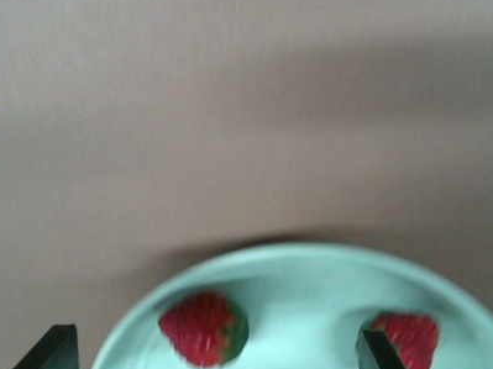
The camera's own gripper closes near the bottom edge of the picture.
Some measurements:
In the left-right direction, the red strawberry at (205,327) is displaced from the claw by 0.8 cm left.
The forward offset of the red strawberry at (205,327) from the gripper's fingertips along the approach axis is 3.6 cm.
